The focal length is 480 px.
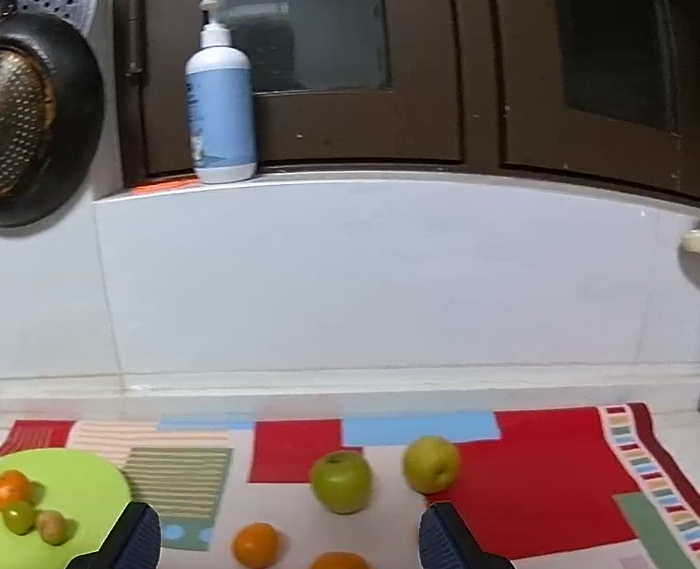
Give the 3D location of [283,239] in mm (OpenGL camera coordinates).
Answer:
(-60, 42, -436)

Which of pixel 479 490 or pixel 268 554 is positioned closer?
pixel 268 554

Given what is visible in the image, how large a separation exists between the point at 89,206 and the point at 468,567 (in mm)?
453

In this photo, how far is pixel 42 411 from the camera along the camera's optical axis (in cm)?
44.4

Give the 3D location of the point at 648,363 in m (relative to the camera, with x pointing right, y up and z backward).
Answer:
(0.370, -0.075, -0.496)

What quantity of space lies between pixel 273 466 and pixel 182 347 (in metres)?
0.15

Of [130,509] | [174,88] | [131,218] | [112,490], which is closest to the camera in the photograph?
[130,509]

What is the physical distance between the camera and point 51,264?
16.62 inches

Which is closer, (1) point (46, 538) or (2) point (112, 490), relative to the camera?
(1) point (46, 538)

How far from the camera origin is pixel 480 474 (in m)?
0.39

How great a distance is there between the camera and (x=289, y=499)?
0.36 meters

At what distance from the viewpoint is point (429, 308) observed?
1.518 ft

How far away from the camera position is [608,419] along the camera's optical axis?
44.8cm

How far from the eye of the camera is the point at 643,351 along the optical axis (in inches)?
19.34

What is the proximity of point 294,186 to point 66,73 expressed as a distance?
23.9cm

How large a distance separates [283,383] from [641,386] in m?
0.42

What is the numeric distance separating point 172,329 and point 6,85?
11.86 inches

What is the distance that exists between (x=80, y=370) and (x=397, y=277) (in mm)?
352

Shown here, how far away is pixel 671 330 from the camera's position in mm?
486

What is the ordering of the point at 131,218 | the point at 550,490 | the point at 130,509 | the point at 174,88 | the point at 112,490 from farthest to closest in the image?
the point at 174,88 > the point at 131,218 > the point at 550,490 > the point at 112,490 > the point at 130,509

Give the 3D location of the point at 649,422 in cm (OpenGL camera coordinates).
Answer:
(34.4, -13.3, -44.4)

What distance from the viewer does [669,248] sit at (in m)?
0.46

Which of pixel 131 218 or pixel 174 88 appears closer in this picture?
pixel 131 218
